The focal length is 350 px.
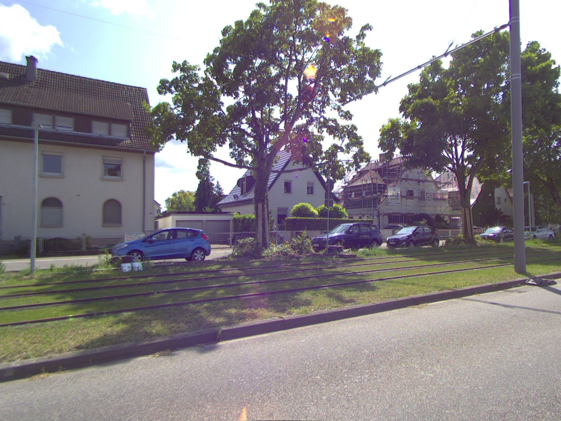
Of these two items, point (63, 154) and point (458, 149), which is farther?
point (458, 149)

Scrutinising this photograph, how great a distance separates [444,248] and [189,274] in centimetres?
1484

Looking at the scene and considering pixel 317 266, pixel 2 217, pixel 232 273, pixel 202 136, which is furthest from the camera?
pixel 2 217

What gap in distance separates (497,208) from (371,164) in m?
19.3

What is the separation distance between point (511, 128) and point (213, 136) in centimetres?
1100

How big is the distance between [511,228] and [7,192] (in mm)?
25261

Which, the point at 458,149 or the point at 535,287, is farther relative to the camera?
the point at 458,149

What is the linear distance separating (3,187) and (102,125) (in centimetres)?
685

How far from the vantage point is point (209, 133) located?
1507 cm

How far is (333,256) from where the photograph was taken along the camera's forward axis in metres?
15.5

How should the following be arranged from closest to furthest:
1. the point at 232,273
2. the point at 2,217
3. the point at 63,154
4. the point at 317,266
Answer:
the point at 232,273
the point at 317,266
the point at 2,217
the point at 63,154

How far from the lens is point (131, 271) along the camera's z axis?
36.9ft

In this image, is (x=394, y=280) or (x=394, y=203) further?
(x=394, y=203)

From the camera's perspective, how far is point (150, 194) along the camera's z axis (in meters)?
24.6

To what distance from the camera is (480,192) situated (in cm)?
4989

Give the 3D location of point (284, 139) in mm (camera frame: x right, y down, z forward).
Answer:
(212, -3403, 17159)

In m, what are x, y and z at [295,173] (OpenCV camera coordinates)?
(1.47, -3.48, 33.71)

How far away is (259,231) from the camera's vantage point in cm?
1625

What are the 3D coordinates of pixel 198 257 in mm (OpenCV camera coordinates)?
(-3342, 1859, 14194)

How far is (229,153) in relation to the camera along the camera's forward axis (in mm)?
19821

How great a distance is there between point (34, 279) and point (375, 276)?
371 inches

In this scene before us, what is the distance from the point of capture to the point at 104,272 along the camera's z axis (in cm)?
1083

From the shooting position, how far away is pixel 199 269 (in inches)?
462
